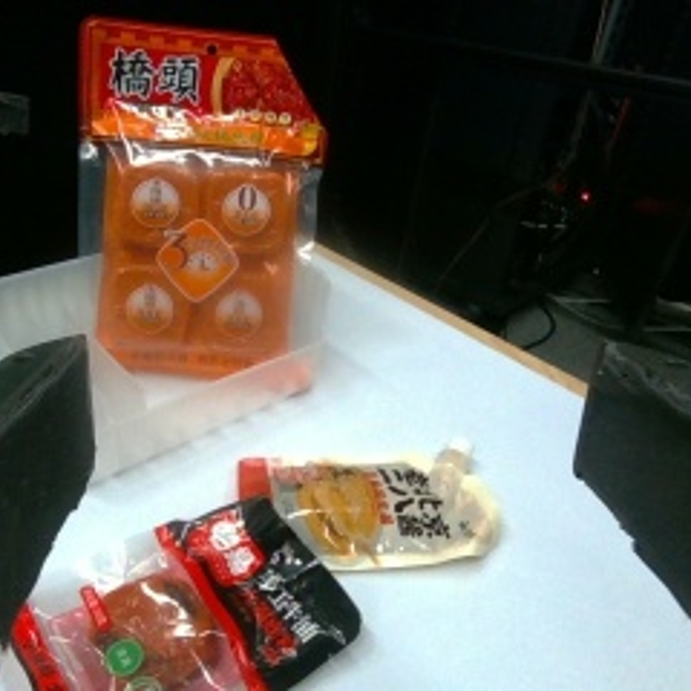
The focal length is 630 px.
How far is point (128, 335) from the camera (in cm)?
48.2
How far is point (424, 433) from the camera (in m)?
0.473
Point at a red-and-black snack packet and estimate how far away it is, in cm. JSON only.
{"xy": [292, 617], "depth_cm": 31.7}
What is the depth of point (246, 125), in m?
0.472
